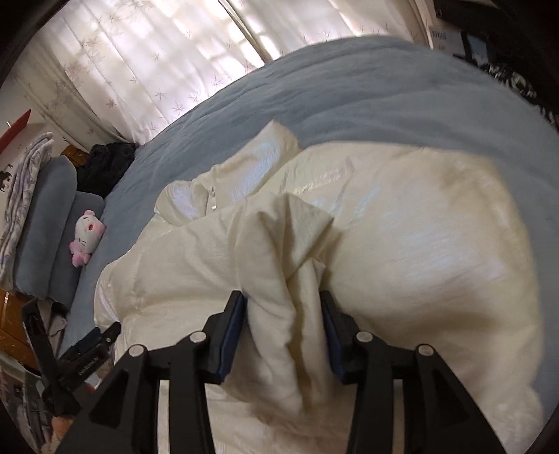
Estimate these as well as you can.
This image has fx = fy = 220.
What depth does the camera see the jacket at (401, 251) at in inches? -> Looking through the camera, the jacket at (401, 251) is about 4.2 in away.
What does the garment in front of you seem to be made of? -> It seems to be made of a smooth, slightly shiny fabric.
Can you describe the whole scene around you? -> You are looking at a bed with a blue-grey sheet, where a pale, shiny jacket is spread out and bunched up between black gripper fingers. Pillows and a small pink stuffed toy are at the left, along with a dark bunched-up item. Light comes through pale patterned curtains at the back.
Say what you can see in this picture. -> A cream-coloured jacket is lying on a blue-grey bed, with black gripper fingers reaching over it.
